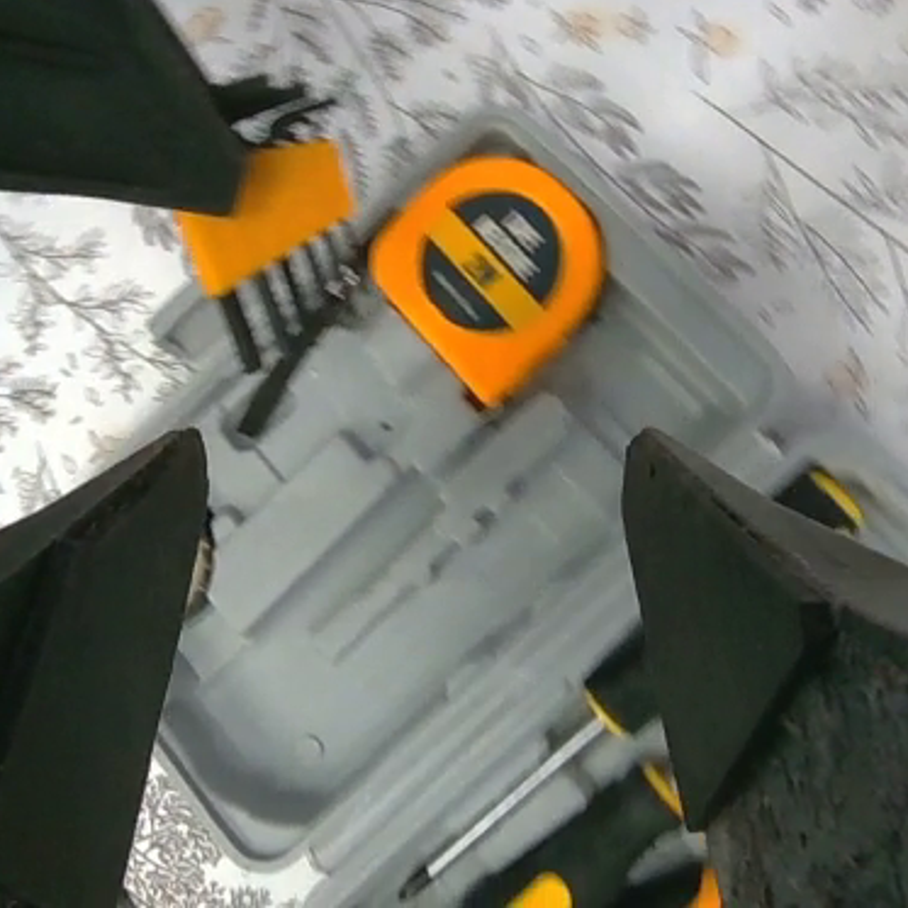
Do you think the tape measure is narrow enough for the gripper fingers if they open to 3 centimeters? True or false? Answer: false
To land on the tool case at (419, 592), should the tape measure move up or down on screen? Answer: down
